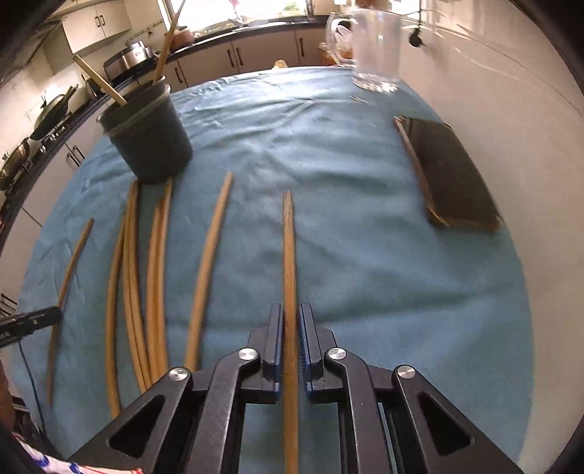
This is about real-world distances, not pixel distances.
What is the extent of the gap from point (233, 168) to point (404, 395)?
215mm

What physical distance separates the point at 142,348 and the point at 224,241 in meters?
0.101

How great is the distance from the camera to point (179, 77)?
1.003 m

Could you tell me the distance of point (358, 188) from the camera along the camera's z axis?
0.171 meters

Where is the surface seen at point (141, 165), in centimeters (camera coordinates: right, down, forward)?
(-15.2, -9.0, 18.4)

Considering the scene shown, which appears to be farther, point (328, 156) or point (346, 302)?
point (328, 156)

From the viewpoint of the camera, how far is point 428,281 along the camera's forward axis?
0.417 feet

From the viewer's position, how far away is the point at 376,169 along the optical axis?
0.589 ft

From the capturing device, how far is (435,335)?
10.9cm

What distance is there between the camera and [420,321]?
0.115 meters

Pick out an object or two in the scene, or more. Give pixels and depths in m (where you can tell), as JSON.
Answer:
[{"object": "rumpled blue cloth", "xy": [365, 255], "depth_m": 0.142}, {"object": "clear glass mug", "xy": [376, 47]}, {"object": "flat dark slab", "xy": [453, 175], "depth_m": 0.158}, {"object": "dark round plastic pot", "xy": [153, 146], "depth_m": 0.173}]

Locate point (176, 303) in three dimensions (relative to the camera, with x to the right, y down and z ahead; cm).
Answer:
(-7.9, 3.6, 14.1)

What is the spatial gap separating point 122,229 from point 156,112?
0.392 feet

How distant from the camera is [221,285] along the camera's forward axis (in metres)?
0.145

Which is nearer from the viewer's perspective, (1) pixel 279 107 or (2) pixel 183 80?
(1) pixel 279 107

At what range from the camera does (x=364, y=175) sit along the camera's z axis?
17.8 cm

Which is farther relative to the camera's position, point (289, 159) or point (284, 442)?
point (289, 159)

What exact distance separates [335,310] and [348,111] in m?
0.244
